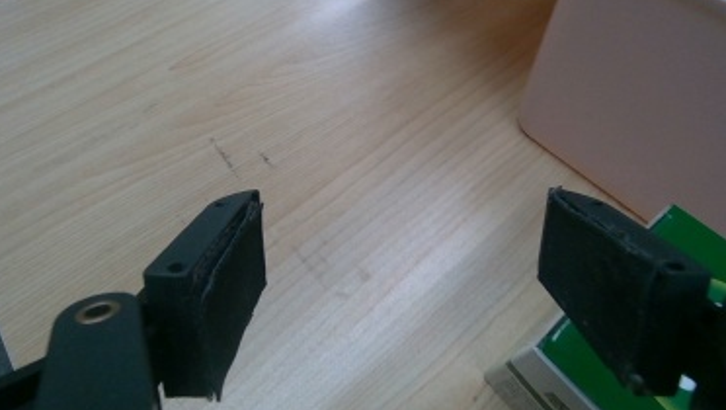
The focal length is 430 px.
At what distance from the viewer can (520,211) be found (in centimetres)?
25.2

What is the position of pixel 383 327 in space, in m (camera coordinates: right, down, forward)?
(0.011, 0.063, 0.220)

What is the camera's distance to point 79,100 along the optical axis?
30.0 centimetres

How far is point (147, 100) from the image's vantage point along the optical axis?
299 millimetres

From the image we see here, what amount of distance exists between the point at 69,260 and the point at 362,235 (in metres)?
0.168

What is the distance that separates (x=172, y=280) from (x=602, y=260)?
0.250ft

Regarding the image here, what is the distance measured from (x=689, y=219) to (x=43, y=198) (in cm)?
33.9

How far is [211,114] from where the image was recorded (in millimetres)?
291

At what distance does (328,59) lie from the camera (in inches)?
12.43

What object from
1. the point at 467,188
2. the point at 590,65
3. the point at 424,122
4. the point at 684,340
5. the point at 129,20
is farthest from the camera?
the point at 129,20

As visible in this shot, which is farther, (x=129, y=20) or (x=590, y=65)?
(x=129, y=20)

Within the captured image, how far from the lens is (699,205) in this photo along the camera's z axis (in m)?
0.213

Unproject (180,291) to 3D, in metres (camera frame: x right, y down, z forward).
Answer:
(-0.028, 0.013, 0.066)

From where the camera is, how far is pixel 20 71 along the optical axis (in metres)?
0.315

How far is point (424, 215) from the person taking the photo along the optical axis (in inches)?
9.91

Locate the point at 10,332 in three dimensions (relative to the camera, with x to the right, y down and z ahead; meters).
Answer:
(-0.185, 0.067, 0.221)

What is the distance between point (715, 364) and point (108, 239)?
27.3cm

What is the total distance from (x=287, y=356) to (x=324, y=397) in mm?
27

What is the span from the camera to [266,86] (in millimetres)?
303

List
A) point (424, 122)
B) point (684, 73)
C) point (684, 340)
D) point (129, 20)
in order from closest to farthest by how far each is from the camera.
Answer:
point (684, 340), point (684, 73), point (424, 122), point (129, 20)

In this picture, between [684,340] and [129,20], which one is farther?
[129,20]

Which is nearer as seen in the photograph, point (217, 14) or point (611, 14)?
point (611, 14)

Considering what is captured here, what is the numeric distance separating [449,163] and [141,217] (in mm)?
192
